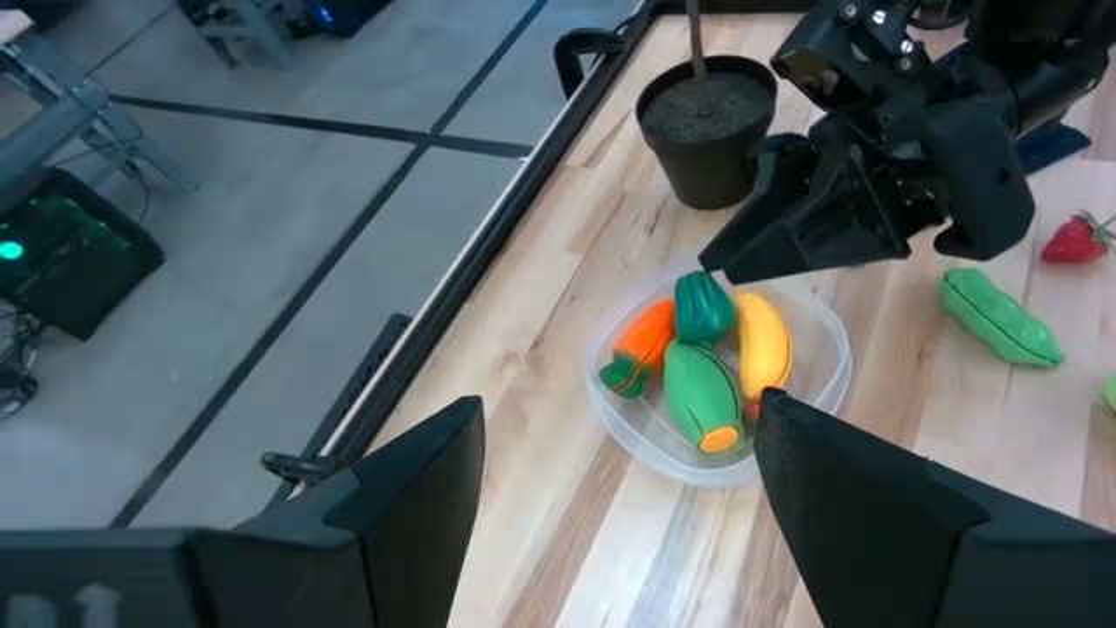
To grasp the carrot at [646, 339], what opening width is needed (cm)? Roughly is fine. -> 4
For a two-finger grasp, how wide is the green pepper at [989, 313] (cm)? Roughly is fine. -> 3
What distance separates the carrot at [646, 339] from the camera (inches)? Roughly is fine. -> 17
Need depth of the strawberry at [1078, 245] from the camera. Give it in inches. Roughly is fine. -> 16
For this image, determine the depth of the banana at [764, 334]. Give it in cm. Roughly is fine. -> 42
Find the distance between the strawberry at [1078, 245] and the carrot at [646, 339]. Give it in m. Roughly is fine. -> 0.32
